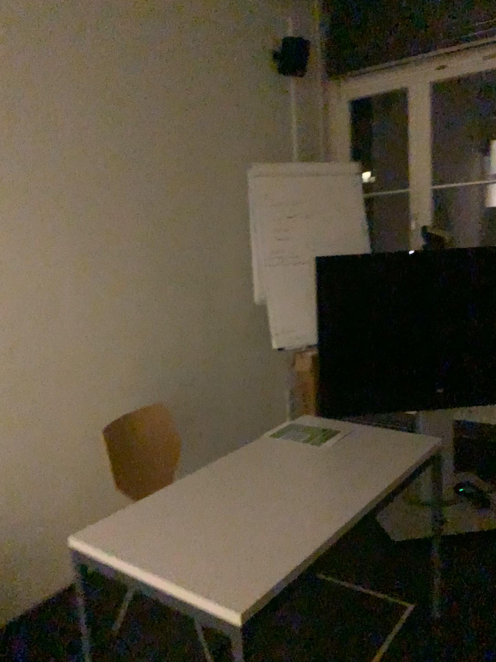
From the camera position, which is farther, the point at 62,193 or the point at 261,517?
the point at 62,193

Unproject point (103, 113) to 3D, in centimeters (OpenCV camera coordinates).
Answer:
(-66, -97, 256)

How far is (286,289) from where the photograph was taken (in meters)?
3.15

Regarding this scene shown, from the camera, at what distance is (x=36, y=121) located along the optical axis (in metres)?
2.27

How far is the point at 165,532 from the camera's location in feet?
4.80

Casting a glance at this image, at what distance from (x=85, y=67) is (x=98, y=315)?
1110mm

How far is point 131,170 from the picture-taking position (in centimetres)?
271

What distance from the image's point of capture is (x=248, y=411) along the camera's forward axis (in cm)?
360

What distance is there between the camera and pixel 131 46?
2.68 m

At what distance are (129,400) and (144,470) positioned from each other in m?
0.60

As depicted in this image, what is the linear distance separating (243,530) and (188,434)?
1761 mm

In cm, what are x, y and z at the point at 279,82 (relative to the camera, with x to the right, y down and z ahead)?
(22, -163, 376)

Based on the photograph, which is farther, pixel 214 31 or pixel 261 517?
pixel 214 31

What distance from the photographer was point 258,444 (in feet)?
6.90

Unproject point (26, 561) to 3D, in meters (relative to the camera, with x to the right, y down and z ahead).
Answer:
(-0.93, 1.00, 2.33)

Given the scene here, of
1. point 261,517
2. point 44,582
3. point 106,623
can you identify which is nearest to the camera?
point 261,517

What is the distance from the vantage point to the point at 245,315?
11.7 ft

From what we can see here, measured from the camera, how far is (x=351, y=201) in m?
3.36

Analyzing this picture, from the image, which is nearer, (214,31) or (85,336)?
(85,336)

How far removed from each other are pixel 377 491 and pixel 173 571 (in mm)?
651

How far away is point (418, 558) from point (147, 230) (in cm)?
203

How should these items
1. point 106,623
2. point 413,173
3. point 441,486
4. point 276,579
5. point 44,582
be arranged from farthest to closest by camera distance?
point 413,173
point 441,486
point 44,582
point 106,623
point 276,579

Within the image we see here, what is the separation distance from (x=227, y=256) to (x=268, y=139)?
914 mm
